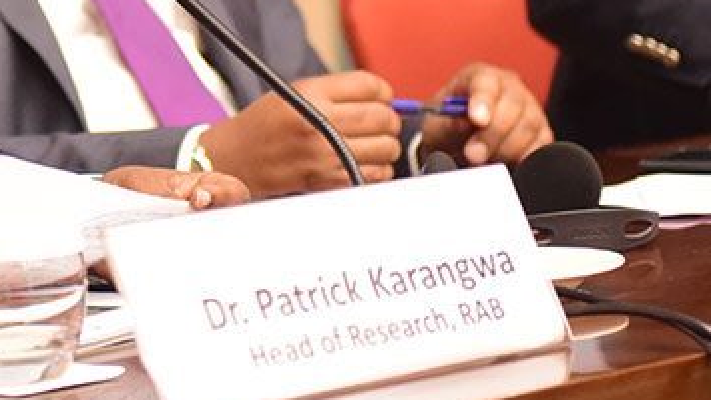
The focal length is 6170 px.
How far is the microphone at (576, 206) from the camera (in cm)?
384.9
